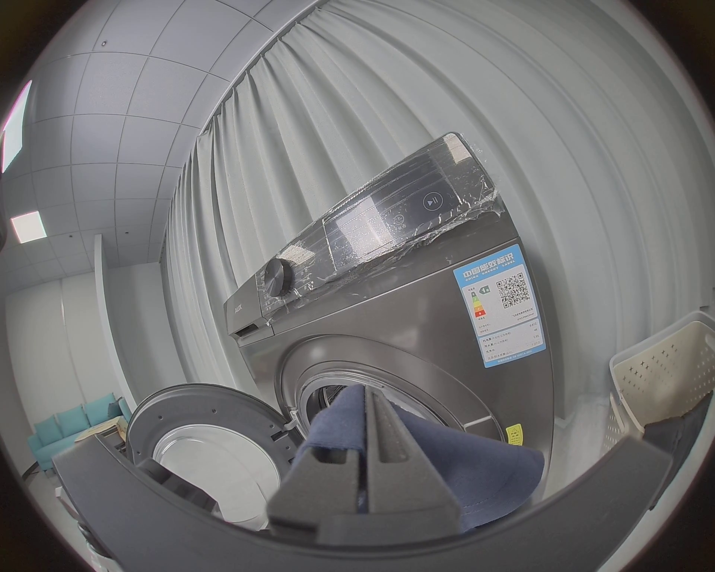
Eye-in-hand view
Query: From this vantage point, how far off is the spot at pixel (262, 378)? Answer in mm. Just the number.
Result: 404
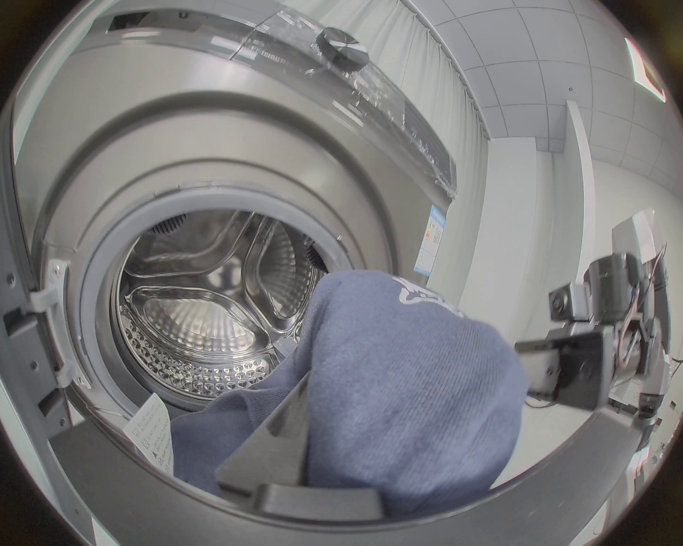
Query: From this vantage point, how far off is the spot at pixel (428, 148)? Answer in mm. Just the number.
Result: 221
